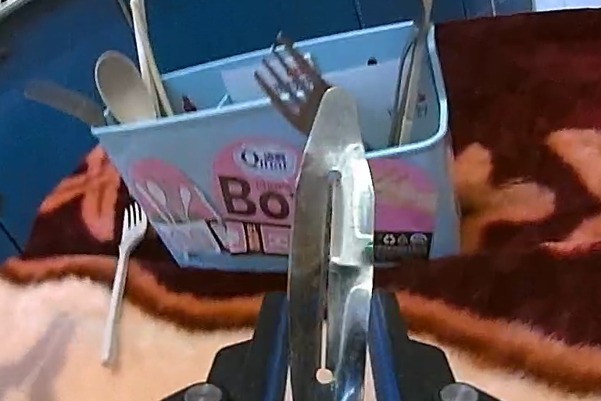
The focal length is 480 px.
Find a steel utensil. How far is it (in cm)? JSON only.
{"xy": [334, 201], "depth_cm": 12.9}
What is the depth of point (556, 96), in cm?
32.5
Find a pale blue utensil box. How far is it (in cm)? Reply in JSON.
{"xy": [213, 173], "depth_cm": 23.7}
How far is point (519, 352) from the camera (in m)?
0.187
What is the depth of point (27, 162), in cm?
69.3
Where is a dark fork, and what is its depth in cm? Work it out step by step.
Pixel: (295, 88)
Edge pixels: (274, 106), (314, 66)
Span in pixels = √((314 - 274)² + (106 - 66)²) = 57 px
Actual span ≈ 2.2 cm
Distance = focal length · actual span / span in pixels = 480 · 2.2 / 57 = 18.5 cm
